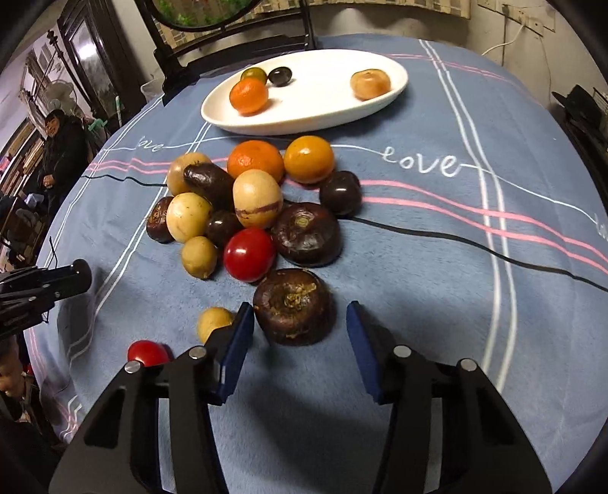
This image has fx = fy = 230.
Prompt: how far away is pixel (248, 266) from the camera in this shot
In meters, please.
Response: It's roughly 0.129 m from the lens.

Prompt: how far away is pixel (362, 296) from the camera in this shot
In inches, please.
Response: Somewhere near 4.9 in.

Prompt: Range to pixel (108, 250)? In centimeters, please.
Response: I'd say 19.5 cm.

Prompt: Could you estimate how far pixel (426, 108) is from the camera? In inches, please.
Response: Close to 7.5 in.

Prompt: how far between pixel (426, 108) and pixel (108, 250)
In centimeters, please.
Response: Approximately 37.9 cm.

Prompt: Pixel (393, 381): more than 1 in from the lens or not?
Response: yes

